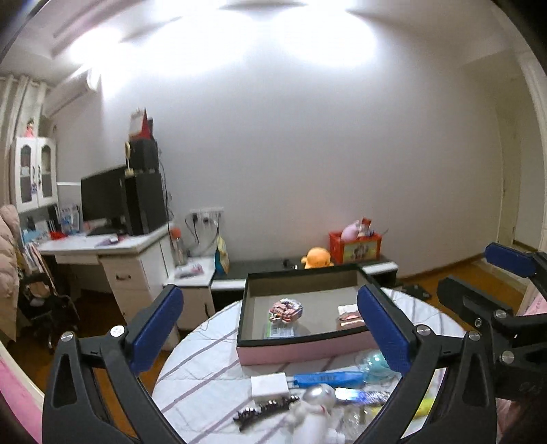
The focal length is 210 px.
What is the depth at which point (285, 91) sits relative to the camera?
4.040 feet

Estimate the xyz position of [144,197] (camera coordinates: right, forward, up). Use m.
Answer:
(-0.720, 1.068, 0.157)

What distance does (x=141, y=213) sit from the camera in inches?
41.21

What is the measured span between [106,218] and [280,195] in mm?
1284

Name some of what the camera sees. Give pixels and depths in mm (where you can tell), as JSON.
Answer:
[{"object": "pink-and-red block model", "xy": [285, 309], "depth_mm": 341}, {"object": "white charger block", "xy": [270, 385], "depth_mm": 222}, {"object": "table", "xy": [205, 345], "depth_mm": 324}, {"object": "black hair clip", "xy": [262, 410]}, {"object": "pink tray", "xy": [301, 351], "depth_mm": 277}, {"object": "flat printed card", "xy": [281, 331], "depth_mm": 317}]

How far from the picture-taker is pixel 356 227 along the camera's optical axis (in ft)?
4.226

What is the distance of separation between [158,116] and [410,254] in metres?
2.323

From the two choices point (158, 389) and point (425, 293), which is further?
point (425, 293)

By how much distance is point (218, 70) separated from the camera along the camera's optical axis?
1.171 meters

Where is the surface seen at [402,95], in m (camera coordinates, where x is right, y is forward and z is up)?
(1.113, 1.238, 1.075)

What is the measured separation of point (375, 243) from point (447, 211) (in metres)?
1.047

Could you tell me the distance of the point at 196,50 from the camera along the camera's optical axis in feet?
3.660

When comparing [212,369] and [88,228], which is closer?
[212,369]

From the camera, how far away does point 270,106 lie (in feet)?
4.115

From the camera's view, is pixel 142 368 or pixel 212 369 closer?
pixel 142 368

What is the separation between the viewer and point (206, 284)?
1.096 m

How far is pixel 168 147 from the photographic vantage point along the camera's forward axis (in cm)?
128.4

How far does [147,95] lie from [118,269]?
4.121 feet
